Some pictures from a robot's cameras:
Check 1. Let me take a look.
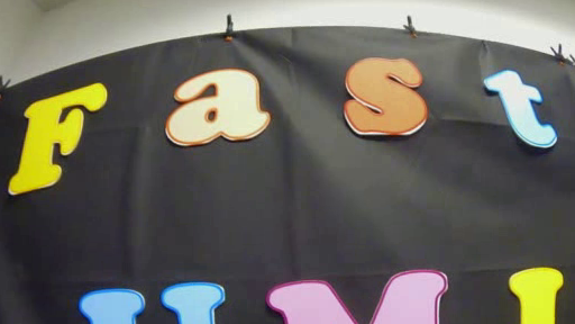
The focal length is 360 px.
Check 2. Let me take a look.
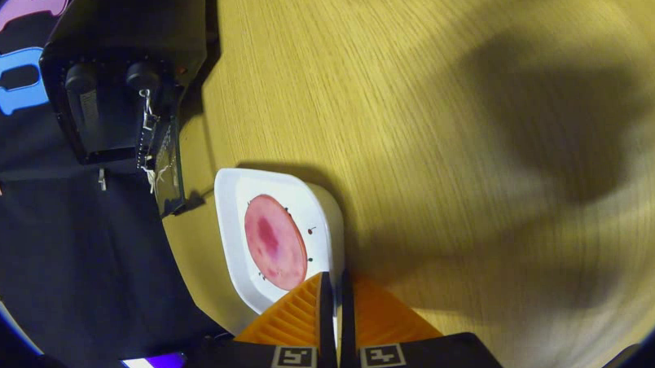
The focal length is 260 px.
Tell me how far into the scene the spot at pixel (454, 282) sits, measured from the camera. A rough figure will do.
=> 12cm.
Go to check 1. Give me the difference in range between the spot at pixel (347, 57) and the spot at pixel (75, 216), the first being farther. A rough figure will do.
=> 15cm.
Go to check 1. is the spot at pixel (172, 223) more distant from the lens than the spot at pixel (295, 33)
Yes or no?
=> No.
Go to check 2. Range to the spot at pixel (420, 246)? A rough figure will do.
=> 13cm.
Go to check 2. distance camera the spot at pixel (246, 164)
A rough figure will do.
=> 21cm.
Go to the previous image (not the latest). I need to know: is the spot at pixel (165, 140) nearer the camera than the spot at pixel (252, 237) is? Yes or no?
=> No.
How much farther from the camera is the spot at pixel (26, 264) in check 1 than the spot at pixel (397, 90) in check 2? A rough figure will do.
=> 57cm.
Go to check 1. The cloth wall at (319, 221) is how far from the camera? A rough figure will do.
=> 70cm.
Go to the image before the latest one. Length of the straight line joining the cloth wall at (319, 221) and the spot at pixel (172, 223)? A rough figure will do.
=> 30cm.
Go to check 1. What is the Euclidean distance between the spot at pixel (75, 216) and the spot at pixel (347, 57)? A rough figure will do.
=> 78cm.
